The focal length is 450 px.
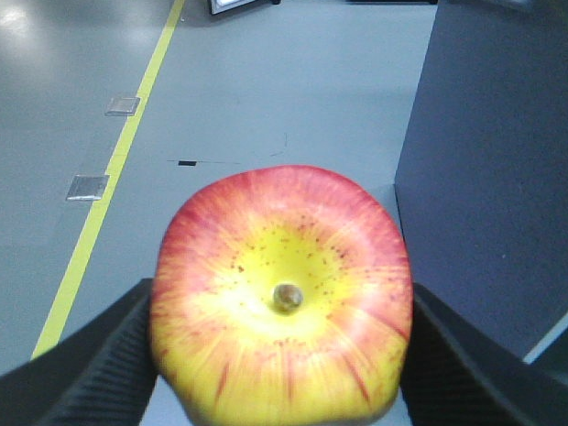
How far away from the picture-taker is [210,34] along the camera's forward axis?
2184mm

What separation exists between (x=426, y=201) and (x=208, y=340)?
3.722 ft

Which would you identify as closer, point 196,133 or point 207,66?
point 196,133

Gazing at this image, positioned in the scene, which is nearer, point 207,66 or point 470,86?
point 470,86

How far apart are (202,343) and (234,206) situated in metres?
0.048

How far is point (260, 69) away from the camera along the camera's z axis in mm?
1986

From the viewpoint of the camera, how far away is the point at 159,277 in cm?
12.1

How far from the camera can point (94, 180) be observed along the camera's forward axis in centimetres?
157.2

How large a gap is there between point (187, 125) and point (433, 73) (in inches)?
39.06

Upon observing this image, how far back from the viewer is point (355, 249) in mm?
121

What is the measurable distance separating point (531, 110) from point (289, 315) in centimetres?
65.7

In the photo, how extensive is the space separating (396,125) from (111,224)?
3.549 feet

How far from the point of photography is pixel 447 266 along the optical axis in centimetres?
99.8

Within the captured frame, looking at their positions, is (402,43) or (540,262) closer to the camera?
(540,262)

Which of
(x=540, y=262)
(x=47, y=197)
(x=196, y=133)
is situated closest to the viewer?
(x=540, y=262)

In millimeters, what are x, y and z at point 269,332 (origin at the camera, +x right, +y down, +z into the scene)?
(-3, 29, 111)

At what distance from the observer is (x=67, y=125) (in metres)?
1.767

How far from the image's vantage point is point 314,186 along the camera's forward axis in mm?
128

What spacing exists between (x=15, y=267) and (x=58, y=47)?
1267 millimetres

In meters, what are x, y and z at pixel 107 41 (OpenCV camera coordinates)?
(-0.845, -0.823, 2.158)

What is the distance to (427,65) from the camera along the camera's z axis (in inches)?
44.89

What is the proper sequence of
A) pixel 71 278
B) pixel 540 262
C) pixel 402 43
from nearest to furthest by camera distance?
pixel 540 262 < pixel 71 278 < pixel 402 43

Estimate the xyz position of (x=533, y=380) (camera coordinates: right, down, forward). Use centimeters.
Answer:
(4.8, 3.2, 8.9)
